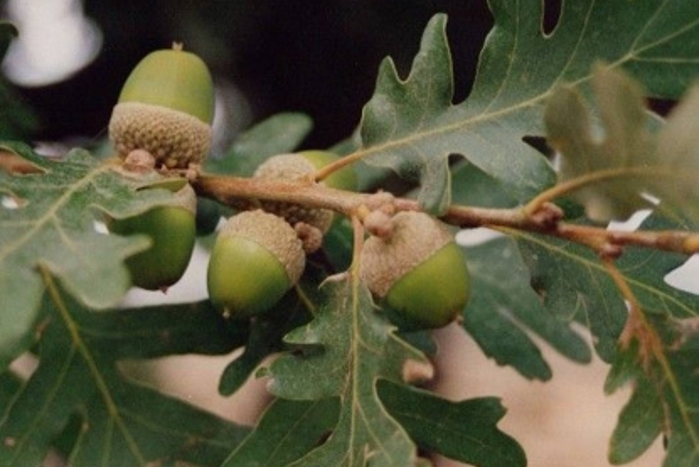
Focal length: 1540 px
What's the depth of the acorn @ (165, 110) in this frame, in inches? 12.1 inches
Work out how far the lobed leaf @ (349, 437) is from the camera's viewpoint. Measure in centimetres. 28.1 centimetres
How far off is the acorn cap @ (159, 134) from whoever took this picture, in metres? 0.306 metres
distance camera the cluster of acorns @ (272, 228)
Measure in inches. 11.5 inches
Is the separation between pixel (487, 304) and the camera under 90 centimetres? yes
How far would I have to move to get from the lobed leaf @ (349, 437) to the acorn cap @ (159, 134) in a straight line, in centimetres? 7.2 centimetres
